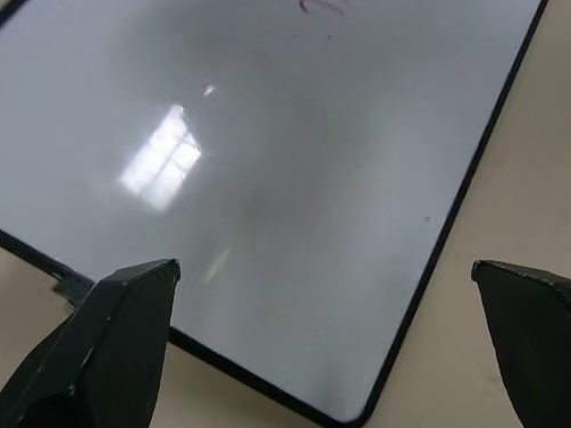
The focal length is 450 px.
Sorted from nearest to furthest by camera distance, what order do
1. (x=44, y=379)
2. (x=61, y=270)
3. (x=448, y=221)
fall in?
(x=44, y=379), (x=61, y=270), (x=448, y=221)

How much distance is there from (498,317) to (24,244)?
14.4 cm

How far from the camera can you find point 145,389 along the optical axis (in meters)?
0.080

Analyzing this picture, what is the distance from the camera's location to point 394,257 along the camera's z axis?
0.643ft

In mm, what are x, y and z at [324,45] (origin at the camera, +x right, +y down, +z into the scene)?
(18, -78, 212)

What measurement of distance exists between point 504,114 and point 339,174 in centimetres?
10.5

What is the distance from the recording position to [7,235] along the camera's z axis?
0.483 ft

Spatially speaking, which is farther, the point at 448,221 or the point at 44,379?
the point at 448,221

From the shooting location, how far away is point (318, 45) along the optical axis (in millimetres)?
211

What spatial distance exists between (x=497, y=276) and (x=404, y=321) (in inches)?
4.05

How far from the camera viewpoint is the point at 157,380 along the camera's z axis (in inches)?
3.49

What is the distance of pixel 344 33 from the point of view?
0.217m

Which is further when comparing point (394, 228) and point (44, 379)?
point (394, 228)

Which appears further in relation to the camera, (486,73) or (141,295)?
(486,73)

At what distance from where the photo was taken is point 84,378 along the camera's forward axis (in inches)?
2.34

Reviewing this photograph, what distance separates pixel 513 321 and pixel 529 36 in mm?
225

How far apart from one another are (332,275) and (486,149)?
111 mm

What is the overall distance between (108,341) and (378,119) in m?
0.174

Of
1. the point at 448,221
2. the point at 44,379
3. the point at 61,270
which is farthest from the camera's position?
the point at 448,221

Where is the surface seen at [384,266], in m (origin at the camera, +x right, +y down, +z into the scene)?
(0.043, 0.023, 0.193)

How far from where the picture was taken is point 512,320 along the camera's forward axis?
0.087 metres

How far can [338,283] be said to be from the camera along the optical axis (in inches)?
7.32

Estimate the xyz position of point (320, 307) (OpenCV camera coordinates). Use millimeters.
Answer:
(14, 38, 181)
